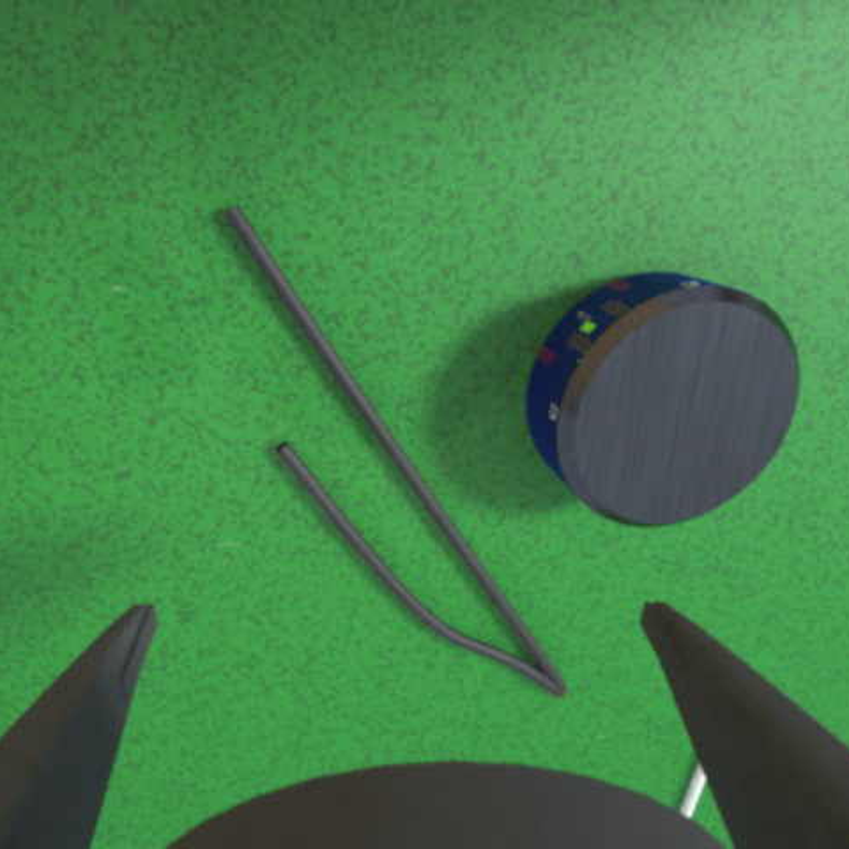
[INFO] the spot at (372, 298) distance (gripper tips) (centimetres): 11.1
[INFO] the can distance (gripper tips) (centimetres): 11.9
[INFO] the spot at (34, 589) distance (gripper tips) (centimetres): 16.0
[INFO] the spot at (382, 50) distance (gripper tips) (centimetres): 15.7
